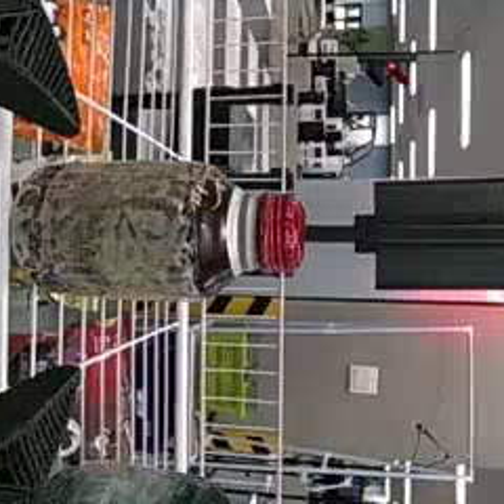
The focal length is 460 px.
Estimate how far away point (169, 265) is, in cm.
19.1
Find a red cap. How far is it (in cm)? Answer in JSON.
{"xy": [280, 213], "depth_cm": 20.3}
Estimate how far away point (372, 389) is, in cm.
197.9
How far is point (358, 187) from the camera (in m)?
2.084
